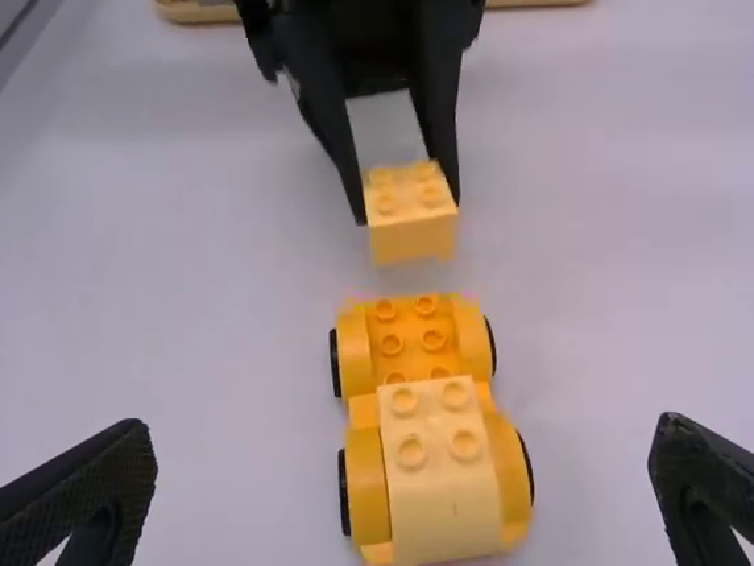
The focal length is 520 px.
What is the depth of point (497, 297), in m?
0.236
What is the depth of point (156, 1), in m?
0.402
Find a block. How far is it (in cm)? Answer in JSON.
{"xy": [411, 209], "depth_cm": 18.5}
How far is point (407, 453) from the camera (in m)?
0.151
